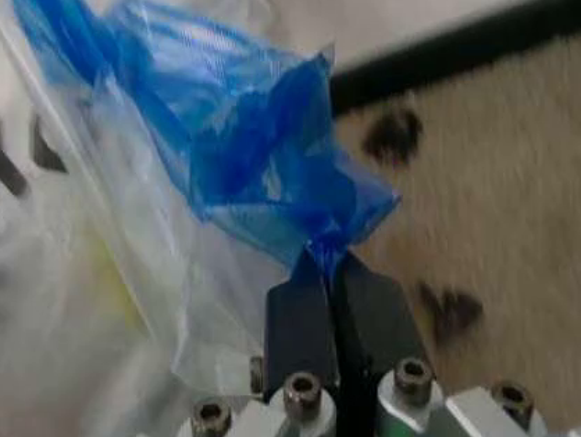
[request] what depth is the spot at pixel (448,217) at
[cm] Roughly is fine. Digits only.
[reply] 45
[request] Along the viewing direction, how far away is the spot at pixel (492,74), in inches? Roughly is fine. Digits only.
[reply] 20
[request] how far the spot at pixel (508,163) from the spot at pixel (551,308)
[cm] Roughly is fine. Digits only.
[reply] 12
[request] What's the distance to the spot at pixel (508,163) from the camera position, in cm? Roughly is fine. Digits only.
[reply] 45
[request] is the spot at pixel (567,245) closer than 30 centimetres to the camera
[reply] no
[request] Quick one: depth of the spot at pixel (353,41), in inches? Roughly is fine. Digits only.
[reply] 20
